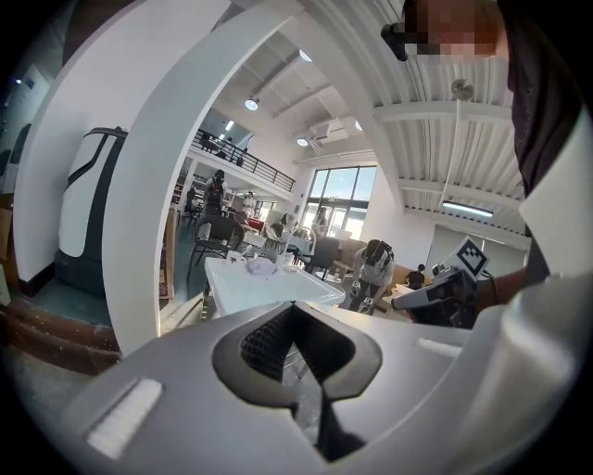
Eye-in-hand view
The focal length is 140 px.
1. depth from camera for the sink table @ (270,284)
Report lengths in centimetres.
Roughly 69.5 centimetres from the viewpoint.
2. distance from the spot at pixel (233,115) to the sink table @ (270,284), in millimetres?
Just about 7271 millimetres.
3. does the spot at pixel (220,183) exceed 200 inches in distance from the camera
no
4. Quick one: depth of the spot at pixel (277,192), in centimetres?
717.6 centimetres.
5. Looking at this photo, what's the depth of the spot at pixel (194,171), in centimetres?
Looks like 452.3 centimetres.
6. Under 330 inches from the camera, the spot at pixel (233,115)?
yes
